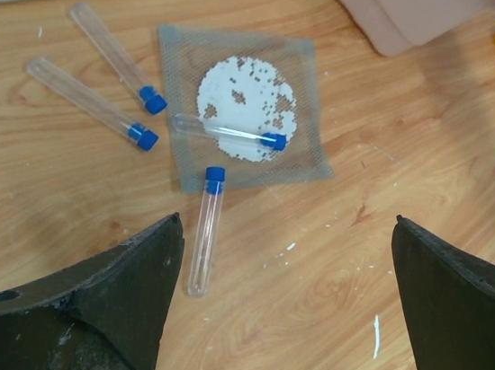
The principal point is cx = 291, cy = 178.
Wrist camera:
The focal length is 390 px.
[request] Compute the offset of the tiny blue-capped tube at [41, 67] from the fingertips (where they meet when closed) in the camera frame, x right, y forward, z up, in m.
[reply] (-0.150, 0.084, 0.085)
